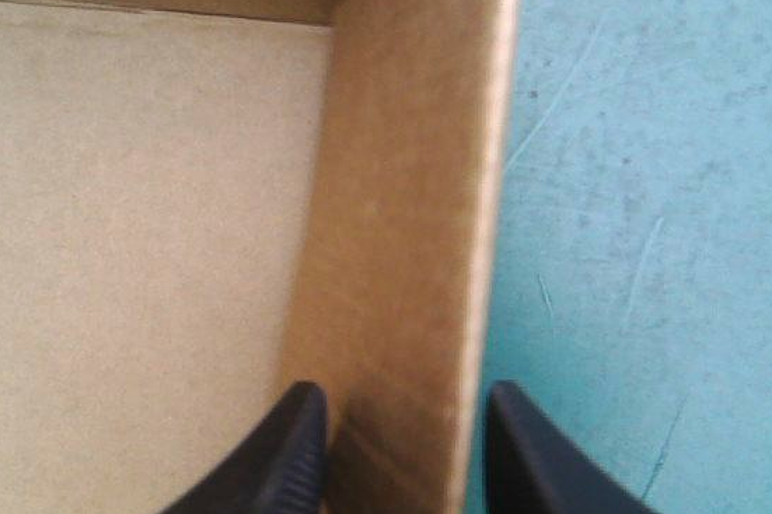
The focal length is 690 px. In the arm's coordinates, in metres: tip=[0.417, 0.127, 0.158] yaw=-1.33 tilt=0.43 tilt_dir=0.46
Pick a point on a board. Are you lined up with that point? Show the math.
Board: at (690, 227)
Where the gripper would land: (422, 378)
Error right in the image ≈ 0.071 m
Error up in the image ≈ 0.043 m
Image right, in the arm's axes = (cos(yaw), sin(yaw)) = (cos(-1.33), sin(-1.33)) = (0.238, -0.971)
Image up, in the arm's axes = (-sin(yaw), cos(yaw)) = (0.971, 0.238)
Move = error right · image right + error up · image up = 0.071 · (0.238, -0.971) + 0.043 · (0.971, 0.238) = (0.059, -0.059) m
Target = tip + move = (0.417, 0.127) + (0.059, -0.059) = (0.476, 0.068) m
Length of the move = √(0.059² + (-0.059)²) = 0.083 m
Lined up (within 0.02 m)? 0.083 ≥ 0.02, so no
